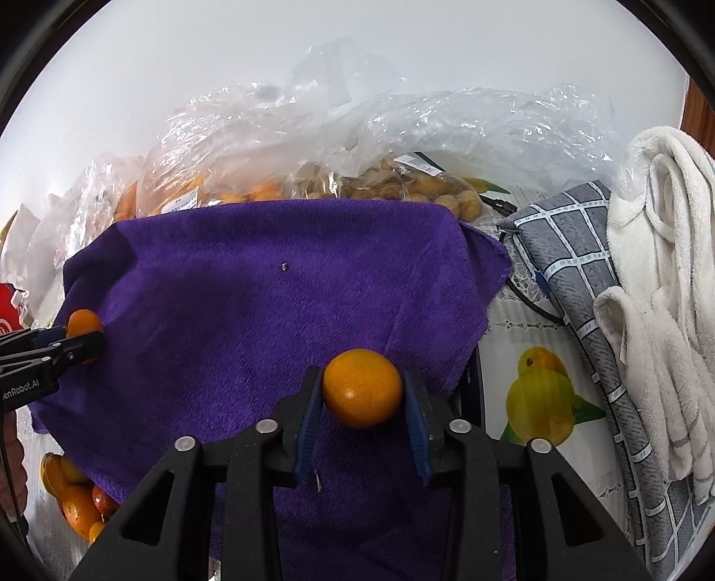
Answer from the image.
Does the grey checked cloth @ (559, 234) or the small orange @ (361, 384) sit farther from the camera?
grey checked cloth

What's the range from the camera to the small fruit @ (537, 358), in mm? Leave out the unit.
142

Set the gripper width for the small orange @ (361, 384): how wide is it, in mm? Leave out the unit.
31

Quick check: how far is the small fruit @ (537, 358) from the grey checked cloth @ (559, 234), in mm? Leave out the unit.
85

